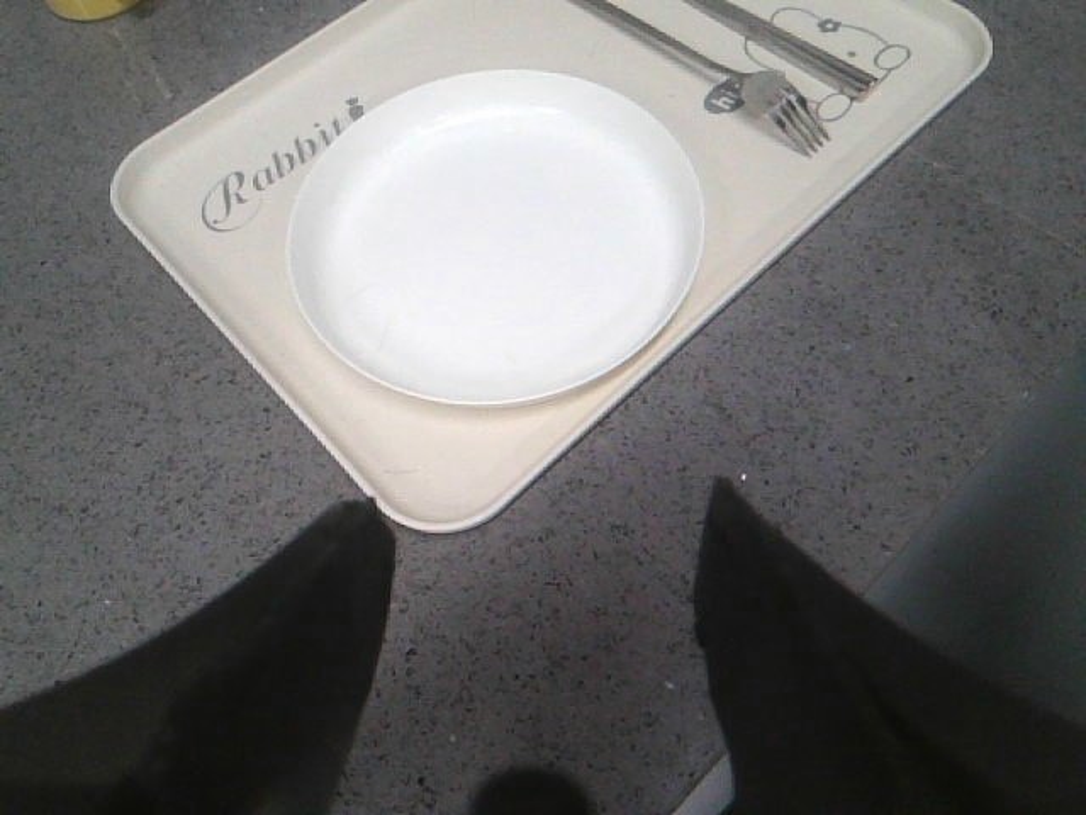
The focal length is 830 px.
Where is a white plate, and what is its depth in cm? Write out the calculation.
Location: (496, 233)
Opposite edges: (289, 236), (701, 236)
Size in pixels = 701 - 289 = 412 px
True size ~ 18.3 cm
Depth = focal length * true size / size in pixels = 830 * 18.3 / 412 = 36.9 cm
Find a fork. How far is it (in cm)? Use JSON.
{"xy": [767, 94], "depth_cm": 41.8}
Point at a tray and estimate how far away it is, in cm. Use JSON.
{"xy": [206, 191], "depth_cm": 41.3}
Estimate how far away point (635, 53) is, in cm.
44.1
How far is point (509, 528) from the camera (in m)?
0.321
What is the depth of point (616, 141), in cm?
39.9
